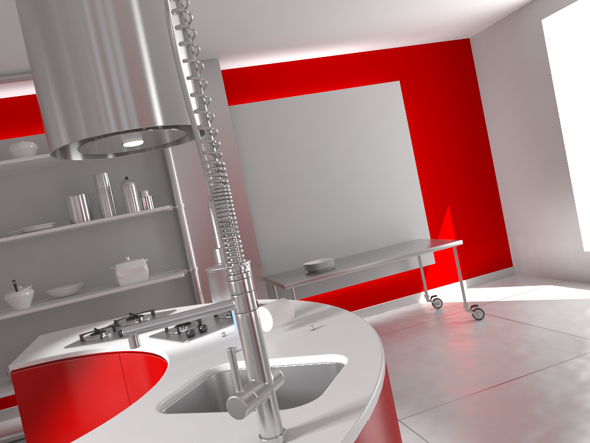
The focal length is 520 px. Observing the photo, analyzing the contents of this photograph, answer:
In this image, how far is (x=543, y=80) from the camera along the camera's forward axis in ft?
15.4

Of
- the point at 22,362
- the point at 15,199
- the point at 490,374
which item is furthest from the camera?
the point at 15,199

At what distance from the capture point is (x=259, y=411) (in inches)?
34.7

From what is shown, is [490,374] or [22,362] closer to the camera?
[22,362]

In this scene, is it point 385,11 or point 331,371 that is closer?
point 331,371

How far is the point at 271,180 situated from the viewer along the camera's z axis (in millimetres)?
4586

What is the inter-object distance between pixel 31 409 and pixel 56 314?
7.34 feet

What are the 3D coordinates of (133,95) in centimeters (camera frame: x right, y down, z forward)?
(-58, -45, 186)

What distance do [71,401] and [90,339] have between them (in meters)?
0.24

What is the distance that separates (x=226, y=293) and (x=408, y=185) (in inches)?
131

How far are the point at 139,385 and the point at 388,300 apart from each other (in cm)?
364

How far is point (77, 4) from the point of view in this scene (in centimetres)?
182

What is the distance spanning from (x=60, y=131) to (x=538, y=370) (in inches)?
112

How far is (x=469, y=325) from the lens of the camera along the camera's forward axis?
4.20 meters

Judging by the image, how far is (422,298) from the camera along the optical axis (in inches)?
208

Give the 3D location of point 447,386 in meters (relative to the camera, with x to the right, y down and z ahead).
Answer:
(0.92, 0.99, 3.10)

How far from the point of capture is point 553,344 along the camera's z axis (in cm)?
342

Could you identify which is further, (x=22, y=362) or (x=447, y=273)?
(x=447, y=273)

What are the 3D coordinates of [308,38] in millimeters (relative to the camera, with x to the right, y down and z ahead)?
(119, -1553, 4383)

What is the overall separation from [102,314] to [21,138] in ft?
4.99

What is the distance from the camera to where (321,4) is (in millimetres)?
3652

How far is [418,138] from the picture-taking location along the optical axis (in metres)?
5.33

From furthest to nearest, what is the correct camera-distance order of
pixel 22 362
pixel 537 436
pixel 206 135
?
pixel 537 436 > pixel 22 362 > pixel 206 135
